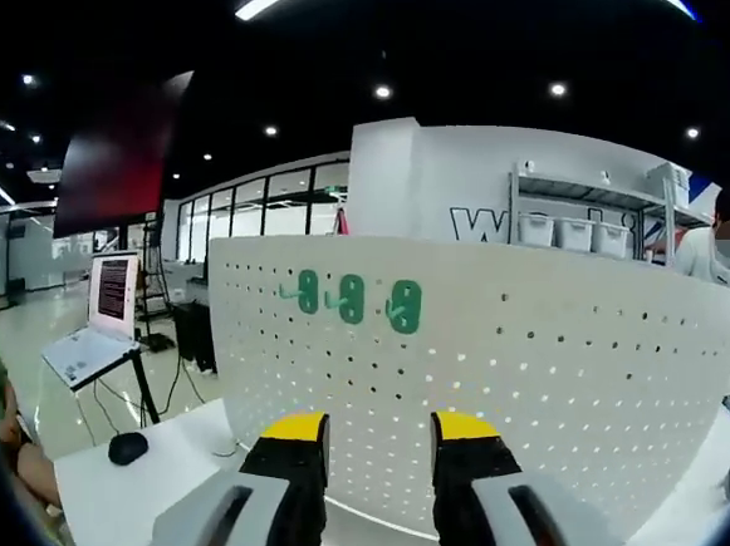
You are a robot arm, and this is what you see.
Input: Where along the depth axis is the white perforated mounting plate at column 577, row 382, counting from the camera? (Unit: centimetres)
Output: 14
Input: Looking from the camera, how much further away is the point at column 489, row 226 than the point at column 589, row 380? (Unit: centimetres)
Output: 217
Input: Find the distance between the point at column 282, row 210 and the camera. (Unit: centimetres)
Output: 415
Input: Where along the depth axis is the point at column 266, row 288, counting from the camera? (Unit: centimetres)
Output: 29
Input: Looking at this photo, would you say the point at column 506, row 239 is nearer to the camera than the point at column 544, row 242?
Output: no
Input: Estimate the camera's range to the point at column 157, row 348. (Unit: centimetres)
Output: 229
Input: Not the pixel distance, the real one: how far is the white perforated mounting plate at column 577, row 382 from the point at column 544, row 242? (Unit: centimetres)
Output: 191
